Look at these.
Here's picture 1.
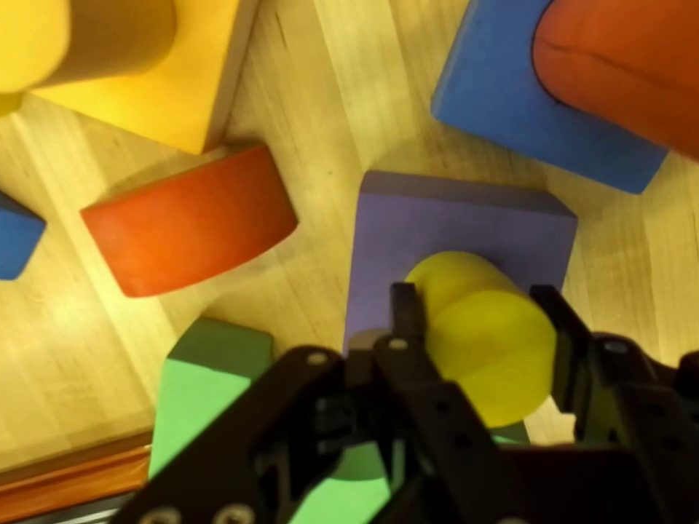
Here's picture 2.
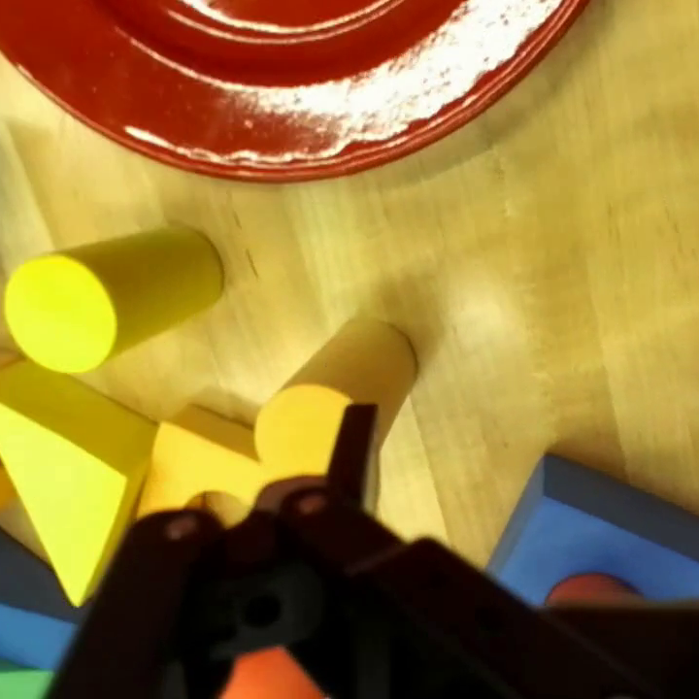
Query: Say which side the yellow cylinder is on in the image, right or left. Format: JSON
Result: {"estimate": "left"}
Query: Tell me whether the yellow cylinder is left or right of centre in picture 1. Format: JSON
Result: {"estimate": "right"}
